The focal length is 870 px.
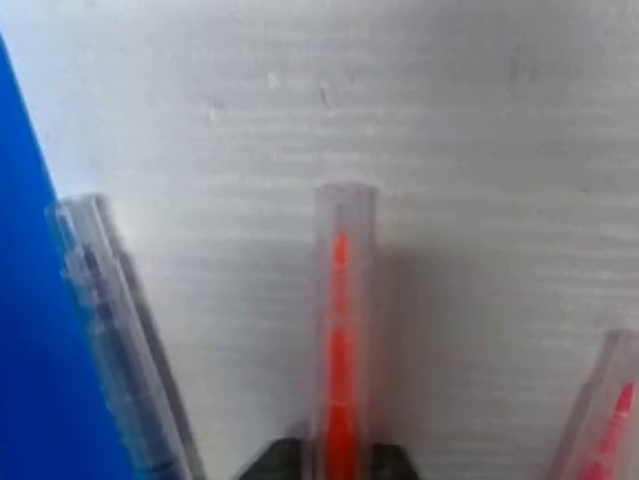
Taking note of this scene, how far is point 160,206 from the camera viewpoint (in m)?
0.139

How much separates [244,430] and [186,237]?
1.38 inches

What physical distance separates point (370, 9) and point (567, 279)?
48 millimetres

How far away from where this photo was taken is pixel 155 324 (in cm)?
14.6

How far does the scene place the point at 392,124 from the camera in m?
0.128

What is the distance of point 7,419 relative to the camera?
0.146 m

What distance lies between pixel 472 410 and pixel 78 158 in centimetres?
7.4

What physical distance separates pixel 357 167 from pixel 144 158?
3.3 centimetres

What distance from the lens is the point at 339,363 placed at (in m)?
0.141

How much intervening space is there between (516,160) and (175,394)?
6.9cm

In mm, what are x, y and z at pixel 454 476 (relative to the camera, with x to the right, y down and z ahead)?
(23, 40, 144)

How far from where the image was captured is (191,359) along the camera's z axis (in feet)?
0.480

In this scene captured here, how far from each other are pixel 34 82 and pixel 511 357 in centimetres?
8.4

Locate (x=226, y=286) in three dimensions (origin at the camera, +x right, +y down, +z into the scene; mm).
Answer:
(-15, 8, 141)

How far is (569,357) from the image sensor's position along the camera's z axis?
0.134m

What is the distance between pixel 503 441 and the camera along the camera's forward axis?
0.141 meters

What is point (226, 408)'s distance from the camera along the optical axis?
14.8 centimetres

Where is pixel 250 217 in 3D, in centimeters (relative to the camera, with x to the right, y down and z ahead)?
(-1.0, -0.3, 13.7)
